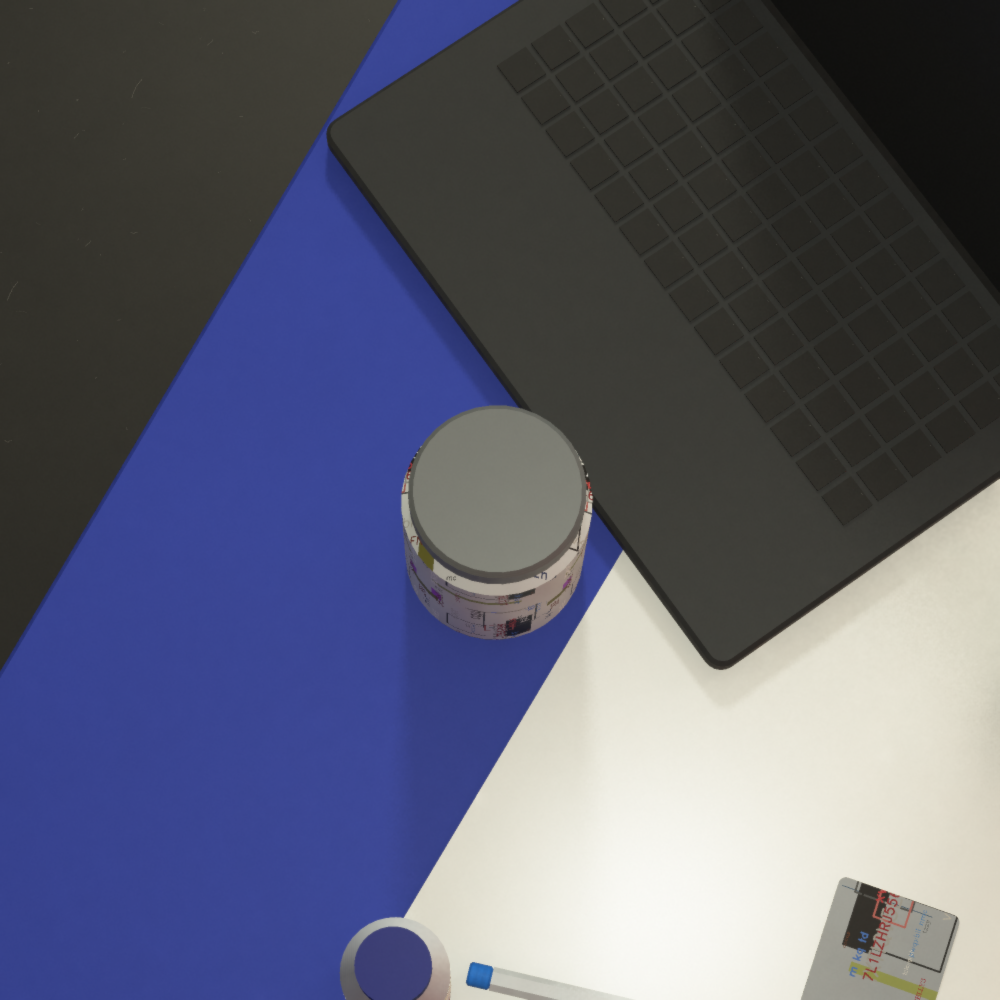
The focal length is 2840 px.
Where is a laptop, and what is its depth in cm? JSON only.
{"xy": [721, 270], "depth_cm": 127.1}
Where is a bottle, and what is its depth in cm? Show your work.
Pixel: (395, 963)
Opposite edges: (342, 958), (447, 958)
Span in pixels = 447 - 342 = 105 px
Real span ≈ 4.1 cm
Distance from the camera = focal length × real span / span in pixels = 2840 × 4.1 / 105 = 110.9 cm
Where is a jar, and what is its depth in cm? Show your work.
Pixel: (495, 521)
Opposite edges: (402, 522), (589, 522)
Span in pixels = 589 - 402 = 187 px
Real span ≈ 7.6 cm
Distance from the camera = focal length × real span / span in pixels = 2840 × 7.6 / 187 = 115.4 cm
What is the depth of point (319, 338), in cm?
127.6
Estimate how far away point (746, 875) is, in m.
1.217
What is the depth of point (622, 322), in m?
1.265
